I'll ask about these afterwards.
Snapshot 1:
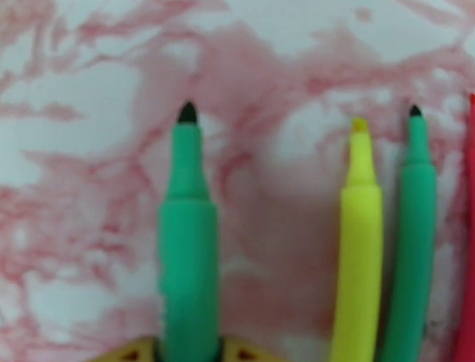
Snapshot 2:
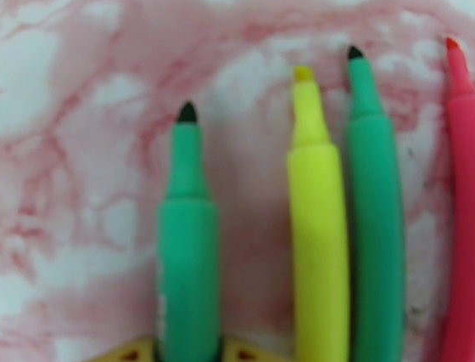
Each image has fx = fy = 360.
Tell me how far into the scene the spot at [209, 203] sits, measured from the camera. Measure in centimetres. roughly 8.2 cm
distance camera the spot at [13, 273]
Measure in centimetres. roughly 9.6 cm
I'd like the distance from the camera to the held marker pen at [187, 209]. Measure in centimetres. roughly 7.9 cm
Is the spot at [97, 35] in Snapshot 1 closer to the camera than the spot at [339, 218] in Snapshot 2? no
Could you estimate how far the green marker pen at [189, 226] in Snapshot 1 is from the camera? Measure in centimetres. roughly 7.9 cm
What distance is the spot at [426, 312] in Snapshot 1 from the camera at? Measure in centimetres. roughly 10.4 cm
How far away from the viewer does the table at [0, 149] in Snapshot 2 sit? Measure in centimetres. roughly 10.3 cm
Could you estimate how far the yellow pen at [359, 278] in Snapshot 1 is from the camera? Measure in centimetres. roughly 10.6 cm
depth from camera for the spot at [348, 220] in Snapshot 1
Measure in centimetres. roughly 11.3 cm
